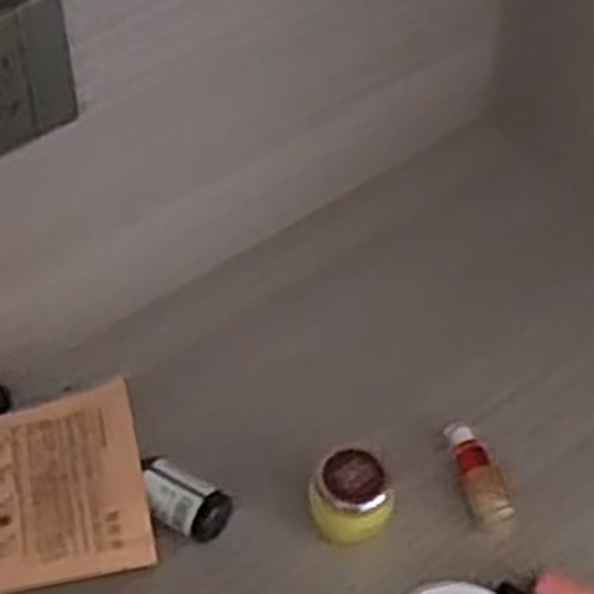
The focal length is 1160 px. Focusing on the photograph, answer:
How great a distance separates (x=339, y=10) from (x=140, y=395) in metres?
0.24

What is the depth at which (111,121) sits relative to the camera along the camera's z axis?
637mm

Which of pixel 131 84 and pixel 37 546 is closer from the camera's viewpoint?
pixel 37 546

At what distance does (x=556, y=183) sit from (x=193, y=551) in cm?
29.4

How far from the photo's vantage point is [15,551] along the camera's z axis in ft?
1.86

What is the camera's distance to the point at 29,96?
0.53 meters

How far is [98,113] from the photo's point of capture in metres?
0.63

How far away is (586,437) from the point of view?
24.88 inches

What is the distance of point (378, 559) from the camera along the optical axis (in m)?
0.59

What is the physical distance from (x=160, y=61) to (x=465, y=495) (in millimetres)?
286

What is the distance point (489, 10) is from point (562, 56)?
4.9 cm

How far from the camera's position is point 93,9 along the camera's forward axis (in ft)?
2.04

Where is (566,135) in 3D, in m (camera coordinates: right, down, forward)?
(0.152, -0.091, 0.677)

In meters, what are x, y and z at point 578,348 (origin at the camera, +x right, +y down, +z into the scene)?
(0.155, 0.029, 0.657)

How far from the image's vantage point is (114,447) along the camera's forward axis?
0.60 metres

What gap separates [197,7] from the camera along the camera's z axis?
2.101ft

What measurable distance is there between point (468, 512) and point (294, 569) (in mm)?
99

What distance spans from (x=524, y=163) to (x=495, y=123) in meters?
0.03

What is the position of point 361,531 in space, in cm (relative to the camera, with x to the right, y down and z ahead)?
(3.2, 11.7, 58.0)
